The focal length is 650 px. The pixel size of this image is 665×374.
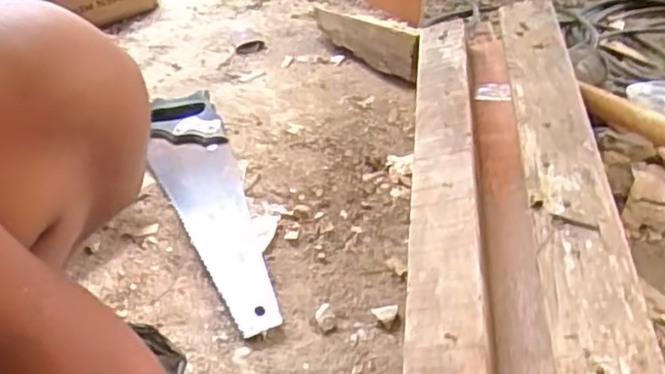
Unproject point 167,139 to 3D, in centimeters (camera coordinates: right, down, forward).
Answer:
(-23.6, -6.7, 93.3)

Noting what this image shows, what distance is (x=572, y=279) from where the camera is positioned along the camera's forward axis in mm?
529

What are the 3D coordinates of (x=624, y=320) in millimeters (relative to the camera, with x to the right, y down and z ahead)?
(217, 100, 487)

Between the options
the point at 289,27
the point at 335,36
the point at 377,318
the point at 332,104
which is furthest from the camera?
the point at 289,27

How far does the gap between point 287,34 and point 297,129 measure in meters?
0.389

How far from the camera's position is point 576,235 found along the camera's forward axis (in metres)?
0.566

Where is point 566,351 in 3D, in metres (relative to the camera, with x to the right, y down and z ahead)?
(0.173, 0.121, 0.483)

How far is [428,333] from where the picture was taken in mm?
528

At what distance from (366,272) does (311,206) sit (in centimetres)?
13.0

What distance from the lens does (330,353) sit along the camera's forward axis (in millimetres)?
620

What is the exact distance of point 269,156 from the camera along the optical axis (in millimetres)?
899

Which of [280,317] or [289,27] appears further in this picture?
[289,27]

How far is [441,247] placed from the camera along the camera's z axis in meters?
0.596

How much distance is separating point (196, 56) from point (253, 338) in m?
0.711

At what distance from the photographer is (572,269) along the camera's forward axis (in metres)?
0.537

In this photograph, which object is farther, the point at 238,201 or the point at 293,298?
the point at 238,201

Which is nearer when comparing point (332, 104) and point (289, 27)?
point (332, 104)

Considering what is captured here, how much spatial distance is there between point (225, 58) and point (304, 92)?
23.1 cm

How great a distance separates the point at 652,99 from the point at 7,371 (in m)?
0.787

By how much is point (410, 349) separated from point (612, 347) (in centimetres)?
14.9

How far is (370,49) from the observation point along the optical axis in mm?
1084

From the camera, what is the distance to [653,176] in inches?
31.10

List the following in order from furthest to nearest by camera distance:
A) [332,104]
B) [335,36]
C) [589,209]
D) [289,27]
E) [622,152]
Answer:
[289,27], [335,36], [332,104], [622,152], [589,209]
